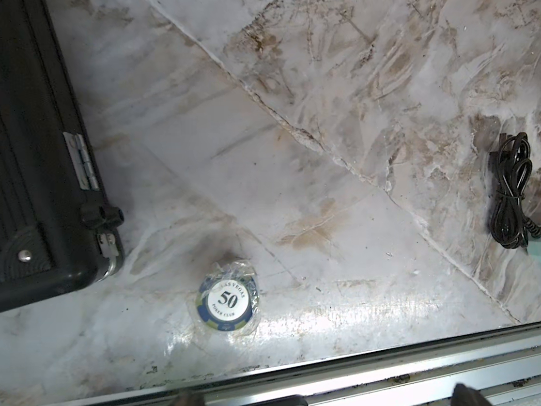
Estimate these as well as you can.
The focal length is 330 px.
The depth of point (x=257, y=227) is twenty-six centimetres.
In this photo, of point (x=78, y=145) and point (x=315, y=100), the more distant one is point (x=315, y=100).
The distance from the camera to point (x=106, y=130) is twenty-six centimetres.
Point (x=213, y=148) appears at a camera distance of twenty-six centimetres.
